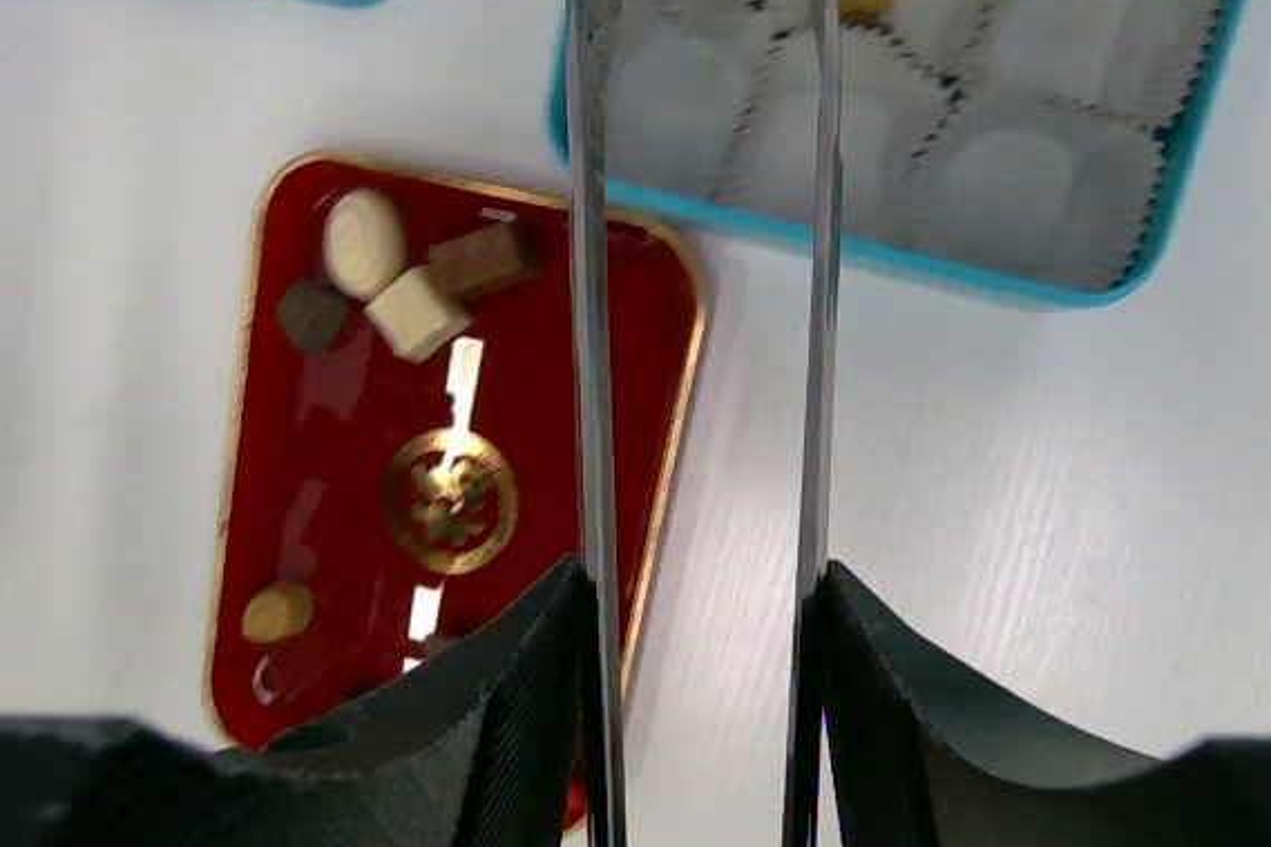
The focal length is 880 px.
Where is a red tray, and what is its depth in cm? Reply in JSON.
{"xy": [336, 427], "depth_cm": 34.0}
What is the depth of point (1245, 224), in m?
0.287
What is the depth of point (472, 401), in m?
0.331
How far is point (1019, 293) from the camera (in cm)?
25.3
